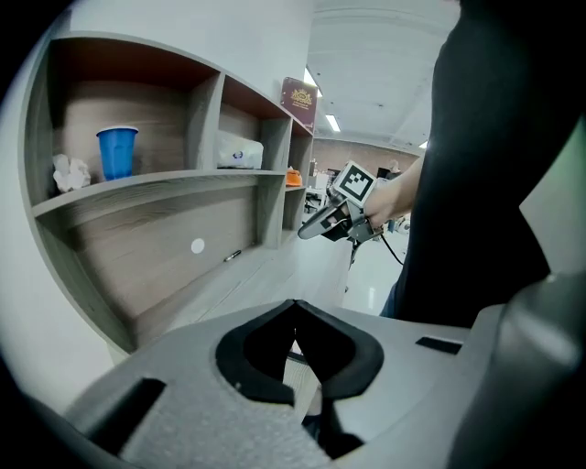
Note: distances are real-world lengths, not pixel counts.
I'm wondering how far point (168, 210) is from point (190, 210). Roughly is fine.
0.07 m
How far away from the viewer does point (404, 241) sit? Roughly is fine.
2.81 m
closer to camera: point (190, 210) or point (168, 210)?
point (168, 210)
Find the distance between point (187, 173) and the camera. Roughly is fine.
0.20 m
